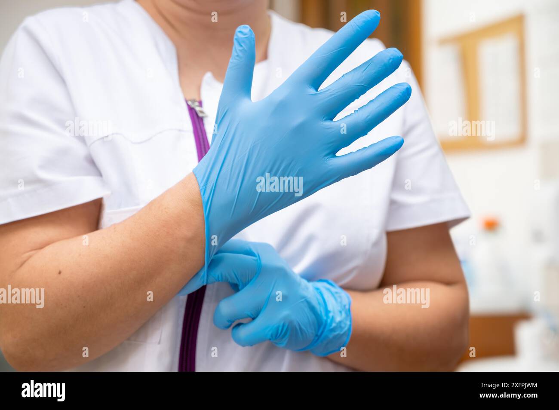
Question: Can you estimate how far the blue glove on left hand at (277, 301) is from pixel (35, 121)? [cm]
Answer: ~26.8 cm.

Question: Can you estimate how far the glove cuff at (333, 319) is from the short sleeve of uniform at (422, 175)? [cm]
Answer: ~18.0 cm.

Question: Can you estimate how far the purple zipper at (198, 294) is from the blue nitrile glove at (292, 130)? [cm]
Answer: ~17.7 cm.

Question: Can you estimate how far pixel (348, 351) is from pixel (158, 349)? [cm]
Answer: ~18.1 cm.

